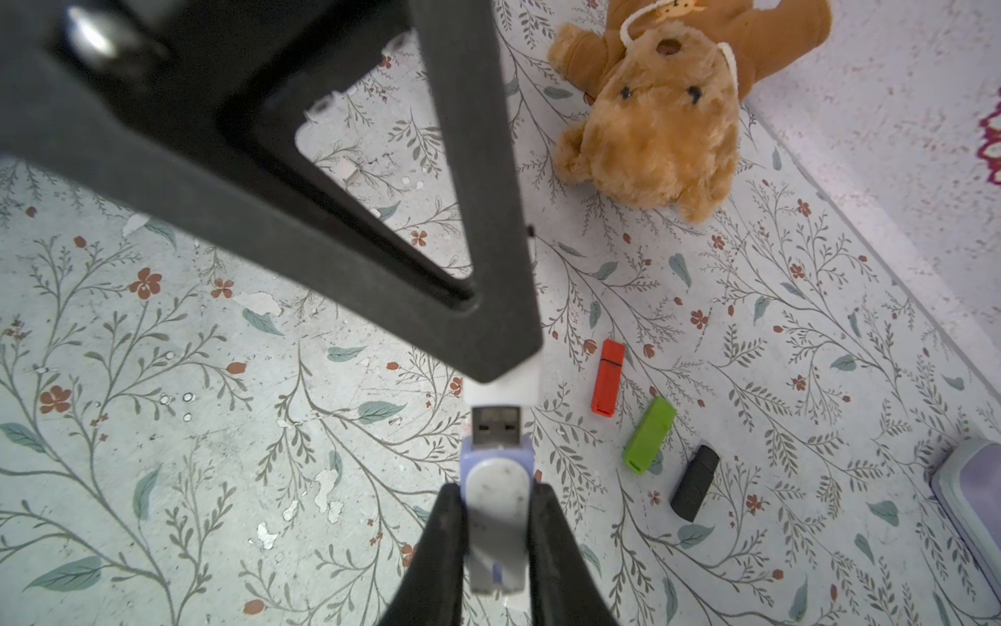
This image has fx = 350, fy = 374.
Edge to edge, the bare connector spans twelve millimetres.
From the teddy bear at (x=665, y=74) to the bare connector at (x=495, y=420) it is two hundred sixty-nine millimetres.
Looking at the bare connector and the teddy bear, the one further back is the teddy bear.
